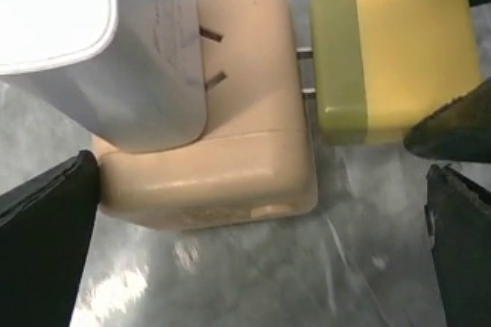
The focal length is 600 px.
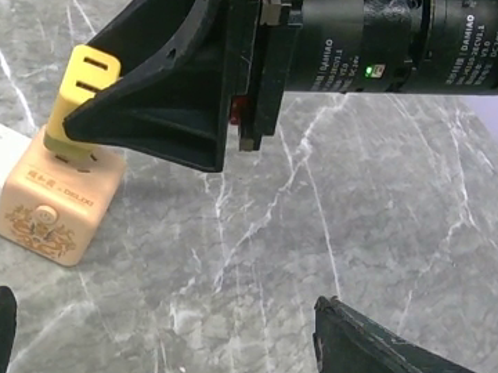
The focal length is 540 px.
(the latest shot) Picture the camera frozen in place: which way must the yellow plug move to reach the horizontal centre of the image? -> right
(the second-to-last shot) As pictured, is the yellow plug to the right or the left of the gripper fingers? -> right
